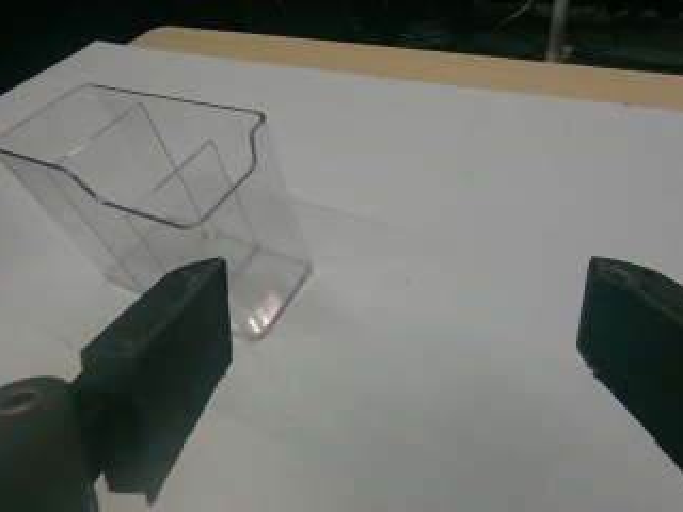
* **distance from the spot at pixel (575, 48) to the box at (156, 201):** 181.9 cm
* **the spot at pixel (378, 222) observed depth:** 29.0 cm
* **the spot at pixel (314, 84)-the box at (156, 201) closer to camera:** the box at (156, 201)
* **camera range to the spot at pixel (534, 297):** 23.5 cm
* **the spot at pixel (346, 427)–the spot at pixel (314, 84) distance:** 32.3 cm
* **the spot at pixel (562, 112) vs the spot at pixel (517, 45) closest:** the spot at pixel (562, 112)
* **depth to the spot at pixel (575, 48):** 161.2 cm
* **3D dist the spot at pixel (378, 222) to the spot at pixel (517, 45):** 164.9 cm
